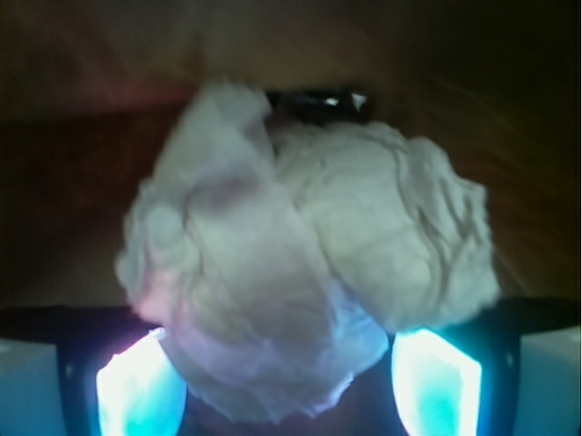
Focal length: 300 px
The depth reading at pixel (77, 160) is 83mm.
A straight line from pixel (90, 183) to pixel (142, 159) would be 16mm long.
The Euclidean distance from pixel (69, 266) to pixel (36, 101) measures 52mm.
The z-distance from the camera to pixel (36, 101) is 83mm.
